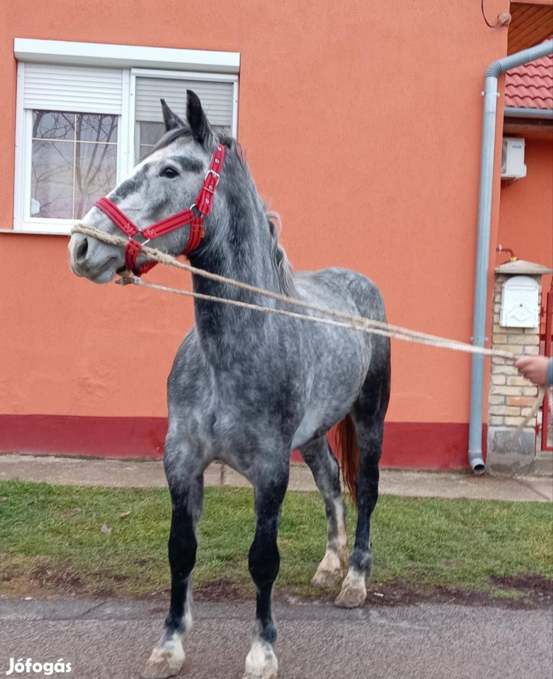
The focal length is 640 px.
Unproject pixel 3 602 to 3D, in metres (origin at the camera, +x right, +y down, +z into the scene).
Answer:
(-1.48, 1.43, 3.47)

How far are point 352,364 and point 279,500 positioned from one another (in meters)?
1.04

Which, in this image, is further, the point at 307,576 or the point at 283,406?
the point at 307,576

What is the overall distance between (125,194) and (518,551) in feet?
11.8

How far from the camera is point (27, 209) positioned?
6457mm

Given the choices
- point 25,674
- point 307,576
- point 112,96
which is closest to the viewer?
point 25,674

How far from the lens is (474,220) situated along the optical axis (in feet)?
21.6

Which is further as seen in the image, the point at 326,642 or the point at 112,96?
the point at 112,96

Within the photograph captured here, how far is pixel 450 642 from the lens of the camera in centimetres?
324

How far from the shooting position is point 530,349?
650cm

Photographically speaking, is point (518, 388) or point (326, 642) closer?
point (326, 642)

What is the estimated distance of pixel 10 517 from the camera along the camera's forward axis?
182 inches

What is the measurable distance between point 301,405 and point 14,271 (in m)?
4.41

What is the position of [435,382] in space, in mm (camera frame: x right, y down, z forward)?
(1645, 445, 6617)

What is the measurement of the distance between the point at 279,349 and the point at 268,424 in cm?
34

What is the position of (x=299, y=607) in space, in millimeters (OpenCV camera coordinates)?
(130, 1503, 3588)

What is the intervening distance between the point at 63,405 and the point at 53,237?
1.66 metres

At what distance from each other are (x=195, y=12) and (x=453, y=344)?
201 inches

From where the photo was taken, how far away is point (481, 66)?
6.50 m

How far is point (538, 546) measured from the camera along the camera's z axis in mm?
4516

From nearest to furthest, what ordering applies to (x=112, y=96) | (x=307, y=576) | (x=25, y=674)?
(x=25, y=674)
(x=307, y=576)
(x=112, y=96)

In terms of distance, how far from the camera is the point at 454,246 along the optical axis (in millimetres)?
6598

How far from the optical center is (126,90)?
6.37m
